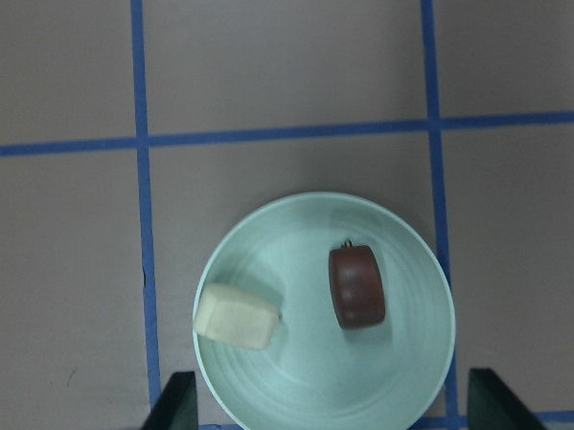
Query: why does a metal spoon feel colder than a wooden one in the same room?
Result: metal conducts heat away from your hand faster than wood does.
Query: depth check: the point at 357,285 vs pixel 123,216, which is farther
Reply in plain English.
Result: Of the point at 357,285 and pixel 123,216, the camera is farther from pixel 123,216.
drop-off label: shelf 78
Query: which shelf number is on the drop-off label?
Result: shelf 78
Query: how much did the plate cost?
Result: i can't tell the price from a photo.
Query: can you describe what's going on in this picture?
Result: a round pale green plate sits on a grey surface marked with blue lines. on it are a cream rounded block and a dark brown oblong piece with a little nub at one end. dark gripper tips peek in at the bottom corners.
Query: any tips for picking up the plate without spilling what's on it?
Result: keep it level and lift slowly
